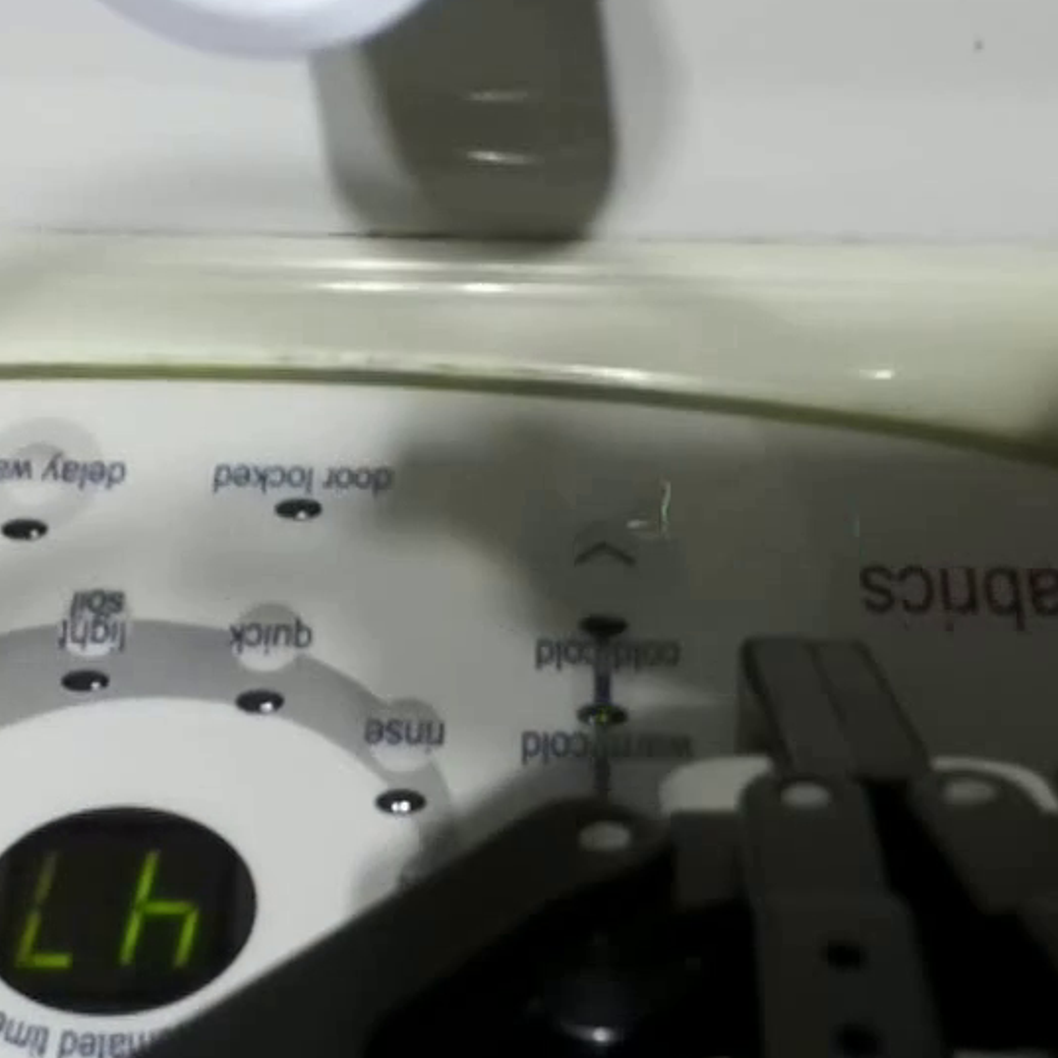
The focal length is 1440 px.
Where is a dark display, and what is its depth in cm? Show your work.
Position in the image: (120, 893)
Opposite edges: (114, 809), (114, 1013)
Size in pixels = 1013 − 809 = 204 px
Actual size ≈ 2.5 cm
Distance = focal length × actual size ÷ size in pixels = 1440 × 2.5 ÷ 204 = 17.6 cm
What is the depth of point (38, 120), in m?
0.215
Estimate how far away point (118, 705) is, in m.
0.186
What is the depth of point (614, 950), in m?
0.117
